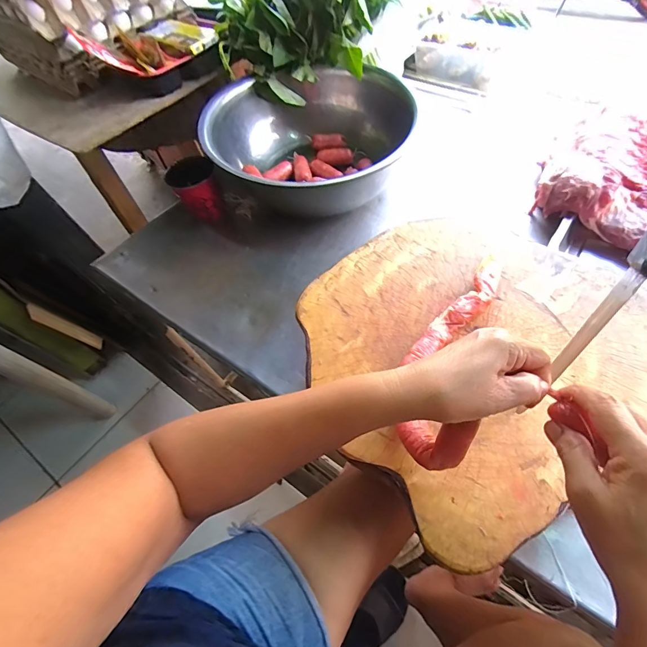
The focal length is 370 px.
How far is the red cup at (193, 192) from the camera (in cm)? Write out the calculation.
Opposite edges: (177, 161), (222, 216)
Physical size ≈ 12.5 cm
Size in the image = √((222 − 177)² + (216 − 161)²) = 71 px
Distance = focal length × physical size ÷ size in the image = 370 × 12.5 ÷ 71 = 65.1 cm
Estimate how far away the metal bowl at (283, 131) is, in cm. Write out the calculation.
Opposite edges: (197, 133), (414, 133)
Physical size ≈ 39.6 cm
Size in the image = 414 − 197 = 217 px
Distance = focal length × physical size ÷ size in the image = 370 × 39.6 ÷ 217 = 67.5 cm
